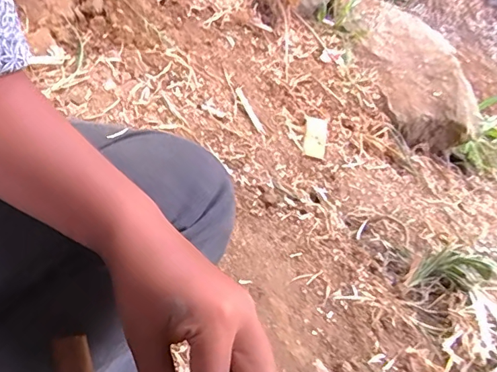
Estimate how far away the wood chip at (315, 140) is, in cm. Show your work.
Edge pixels: (317, 118), (313, 158)
Real size ≈ 6.8 cm
Size in the image = sqrt((317 - 313)^2 + (158 - 118)^2) = 40 px
Focal length ≈ 460 px
Distance = focal length * real size / size in the image = 460 * 6.8 / 40 = 78.2 cm
